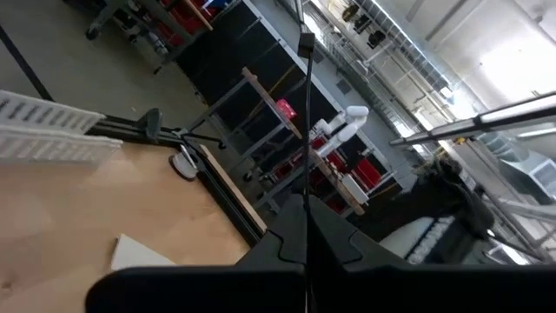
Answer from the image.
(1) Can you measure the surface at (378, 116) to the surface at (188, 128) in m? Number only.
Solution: 2.90
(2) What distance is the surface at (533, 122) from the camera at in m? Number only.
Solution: 1.92
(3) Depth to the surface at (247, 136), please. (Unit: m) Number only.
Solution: 3.76
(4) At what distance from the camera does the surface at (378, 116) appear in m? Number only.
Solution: 4.40
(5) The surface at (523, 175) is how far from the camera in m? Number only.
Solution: 2.90
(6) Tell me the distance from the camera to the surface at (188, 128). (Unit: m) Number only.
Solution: 3.01
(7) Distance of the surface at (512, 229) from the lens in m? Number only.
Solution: 3.64
